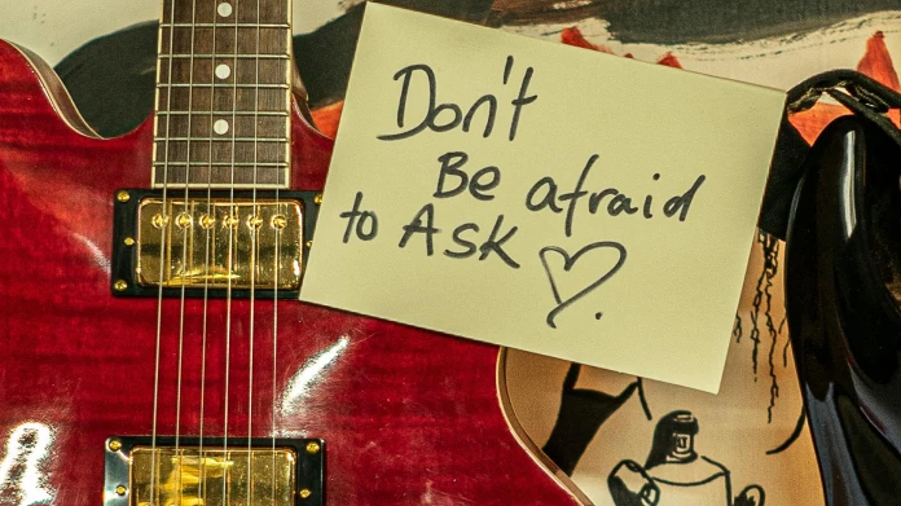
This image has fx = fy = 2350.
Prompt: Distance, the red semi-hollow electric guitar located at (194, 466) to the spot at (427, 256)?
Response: 0.142 meters.

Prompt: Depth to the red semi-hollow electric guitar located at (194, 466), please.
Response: 1.031 meters.

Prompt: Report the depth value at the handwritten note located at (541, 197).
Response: 1.104 meters.

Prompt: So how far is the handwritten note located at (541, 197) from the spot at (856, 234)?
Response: 0.171 meters.

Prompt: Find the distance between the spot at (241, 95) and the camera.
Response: 1.065 meters.

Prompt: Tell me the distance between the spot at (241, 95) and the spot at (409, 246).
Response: 0.103 meters.

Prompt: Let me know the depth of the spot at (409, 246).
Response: 1.061 meters.

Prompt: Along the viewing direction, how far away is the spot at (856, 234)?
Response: 0.998 meters.

